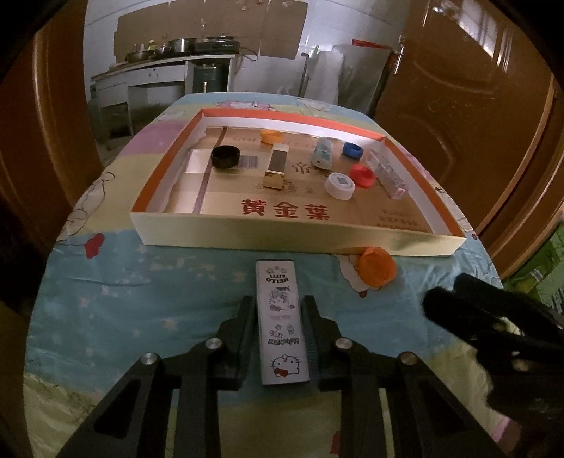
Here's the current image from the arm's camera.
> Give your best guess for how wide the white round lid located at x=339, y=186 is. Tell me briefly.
The real-world width of the white round lid located at x=339, y=186 is close to 0.029 metres.
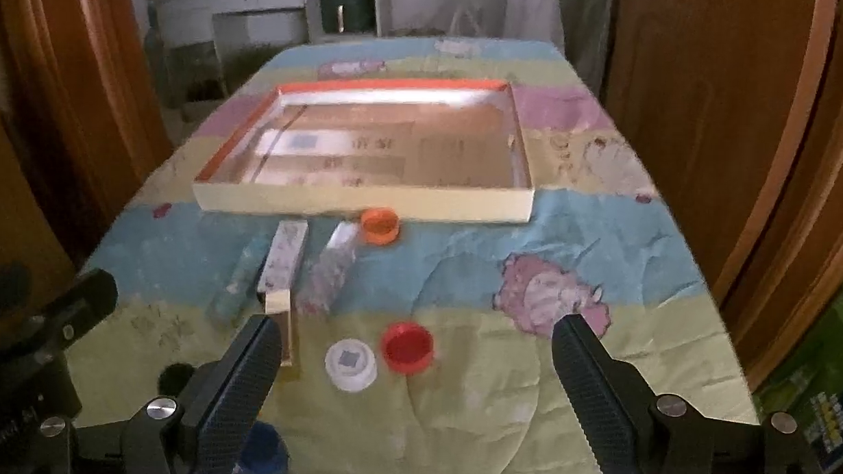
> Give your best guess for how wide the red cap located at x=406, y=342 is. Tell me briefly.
The real-world width of the red cap located at x=406, y=342 is close to 0.031 metres.
